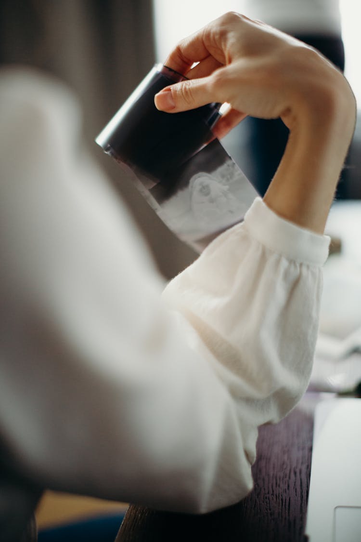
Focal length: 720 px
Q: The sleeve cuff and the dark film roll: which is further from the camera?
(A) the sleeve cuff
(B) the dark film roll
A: B
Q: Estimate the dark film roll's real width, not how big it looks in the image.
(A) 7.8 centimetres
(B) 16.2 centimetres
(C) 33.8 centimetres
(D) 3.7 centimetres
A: A
